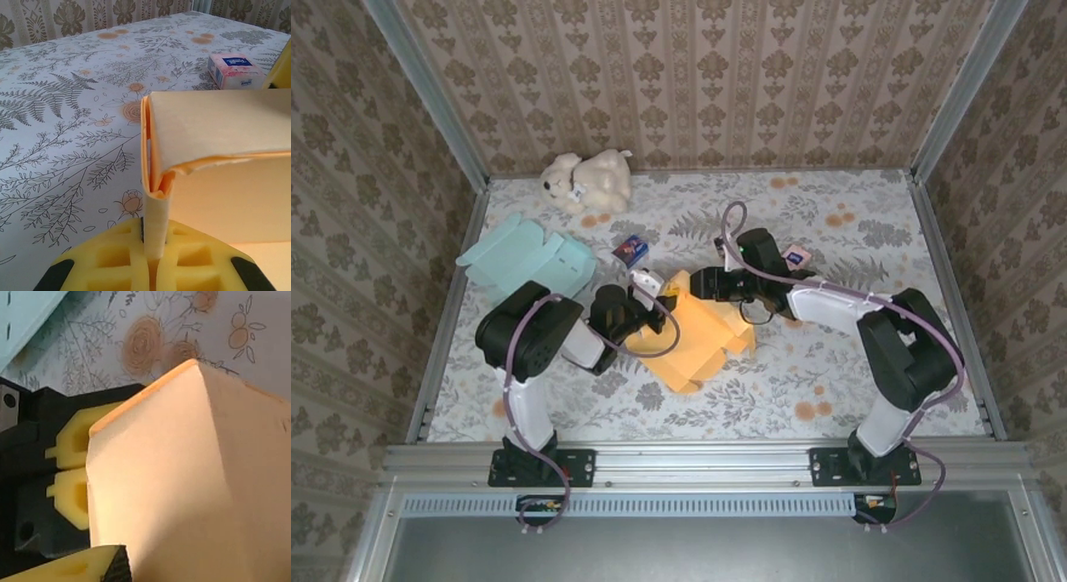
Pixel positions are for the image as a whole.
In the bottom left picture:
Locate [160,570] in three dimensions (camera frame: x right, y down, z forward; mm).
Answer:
(4, 28, 99)

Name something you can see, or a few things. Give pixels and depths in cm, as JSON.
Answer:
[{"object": "box", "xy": [227, 496], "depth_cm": 8.9}]

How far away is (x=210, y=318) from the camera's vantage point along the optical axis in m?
0.247

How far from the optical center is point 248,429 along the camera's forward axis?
104 millimetres

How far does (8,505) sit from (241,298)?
0.152 metres

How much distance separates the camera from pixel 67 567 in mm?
85

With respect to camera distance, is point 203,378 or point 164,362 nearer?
point 203,378

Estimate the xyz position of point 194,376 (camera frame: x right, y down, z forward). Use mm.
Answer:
(11, -14, 103)

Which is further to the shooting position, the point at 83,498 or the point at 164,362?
the point at 164,362

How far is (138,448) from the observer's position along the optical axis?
4.48 inches

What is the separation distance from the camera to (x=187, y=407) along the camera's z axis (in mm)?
103

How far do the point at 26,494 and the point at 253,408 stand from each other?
0.280 feet

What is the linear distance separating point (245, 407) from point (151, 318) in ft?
0.637

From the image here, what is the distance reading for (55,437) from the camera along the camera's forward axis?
0.158 meters

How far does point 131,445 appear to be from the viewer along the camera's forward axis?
4.57 inches

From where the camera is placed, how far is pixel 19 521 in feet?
0.514

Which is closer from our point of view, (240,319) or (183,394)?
(183,394)

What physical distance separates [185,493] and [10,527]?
8.0 cm
